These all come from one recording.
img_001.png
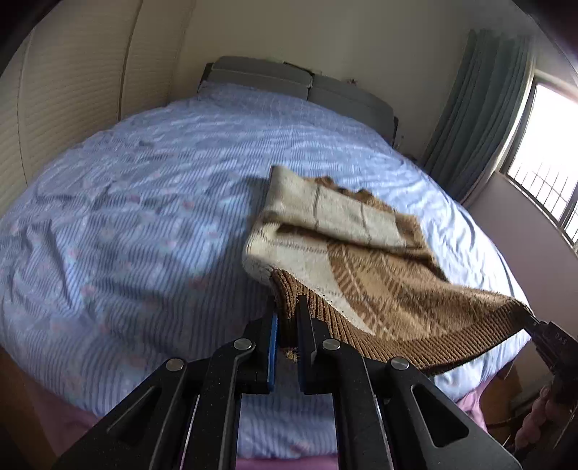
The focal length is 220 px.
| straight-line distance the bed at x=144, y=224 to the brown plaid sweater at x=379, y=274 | 0.349 m |
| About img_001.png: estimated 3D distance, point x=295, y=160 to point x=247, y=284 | 0.387 m |
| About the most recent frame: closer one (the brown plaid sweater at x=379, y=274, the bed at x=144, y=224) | The bed |
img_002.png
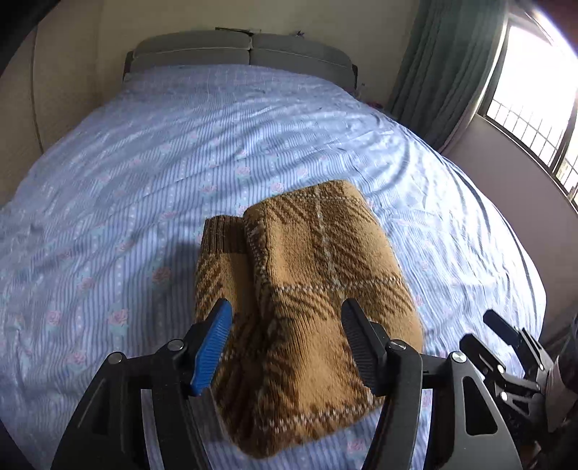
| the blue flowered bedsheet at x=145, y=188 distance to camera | 0.273 m |
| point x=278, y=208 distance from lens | 0.197 m |
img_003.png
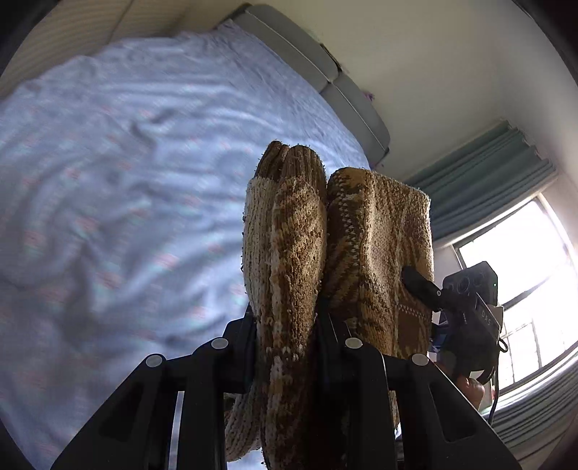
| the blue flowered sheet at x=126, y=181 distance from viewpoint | 0.205 m |
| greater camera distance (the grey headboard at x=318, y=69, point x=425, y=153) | Point x=425, y=153 |
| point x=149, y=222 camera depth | 0.213 m |
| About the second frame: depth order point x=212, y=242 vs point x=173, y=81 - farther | Point x=173, y=81 |
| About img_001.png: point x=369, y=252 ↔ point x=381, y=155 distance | 0.974 m |
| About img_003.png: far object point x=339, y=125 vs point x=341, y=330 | Point x=339, y=125 |
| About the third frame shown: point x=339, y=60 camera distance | 1.394 m |
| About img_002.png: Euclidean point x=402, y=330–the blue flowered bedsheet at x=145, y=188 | 0.360 m |
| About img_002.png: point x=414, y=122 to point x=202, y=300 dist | 2.286 m |
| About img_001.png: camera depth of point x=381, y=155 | 1.077 m |
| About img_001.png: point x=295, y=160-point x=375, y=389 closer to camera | Point x=375, y=389 |
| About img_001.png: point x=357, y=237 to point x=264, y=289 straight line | 0.178 m |
